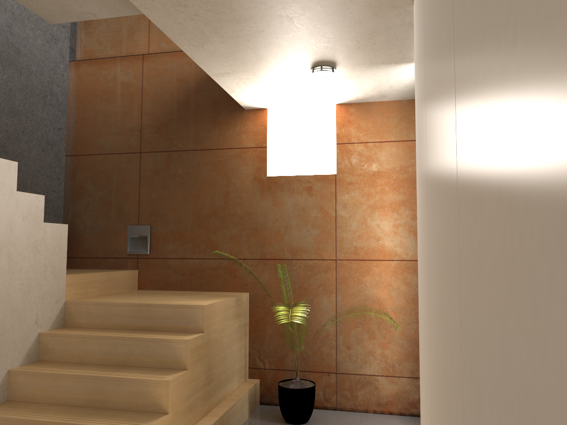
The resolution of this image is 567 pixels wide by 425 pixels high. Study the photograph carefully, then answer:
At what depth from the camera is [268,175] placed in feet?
14.1

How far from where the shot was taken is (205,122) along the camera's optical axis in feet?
14.5

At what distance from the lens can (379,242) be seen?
3.99 meters

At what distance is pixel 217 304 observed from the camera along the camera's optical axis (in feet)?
11.4

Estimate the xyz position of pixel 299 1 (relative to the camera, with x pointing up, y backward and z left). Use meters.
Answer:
(1.05, -2.45, -0.08)

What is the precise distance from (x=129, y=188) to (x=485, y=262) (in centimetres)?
430

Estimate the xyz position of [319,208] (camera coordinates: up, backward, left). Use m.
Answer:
(0.03, -4.12, -0.30)

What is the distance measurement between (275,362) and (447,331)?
129 inches

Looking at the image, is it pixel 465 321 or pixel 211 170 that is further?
pixel 211 170

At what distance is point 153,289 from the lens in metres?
4.40

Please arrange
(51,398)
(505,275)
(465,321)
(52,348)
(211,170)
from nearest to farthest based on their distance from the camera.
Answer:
(505,275)
(465,321)
(51,398)
(52,348)
(211,170)

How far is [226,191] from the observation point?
4319 mm

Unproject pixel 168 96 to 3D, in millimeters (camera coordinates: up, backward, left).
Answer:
(1071, -4513, 1061)

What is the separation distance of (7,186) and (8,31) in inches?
71.2

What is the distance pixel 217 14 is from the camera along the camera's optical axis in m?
2.59

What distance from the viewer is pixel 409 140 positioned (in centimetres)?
400

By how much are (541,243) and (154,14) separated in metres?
2.63

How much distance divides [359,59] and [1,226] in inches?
95.7

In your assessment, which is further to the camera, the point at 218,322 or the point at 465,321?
the point at 218,322

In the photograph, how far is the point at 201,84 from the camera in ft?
14.6

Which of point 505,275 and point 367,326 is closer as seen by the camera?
point 505,275

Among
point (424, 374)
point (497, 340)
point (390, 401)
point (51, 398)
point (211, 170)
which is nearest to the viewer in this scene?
point (497, 340)

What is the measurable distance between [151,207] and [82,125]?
3.60 feet
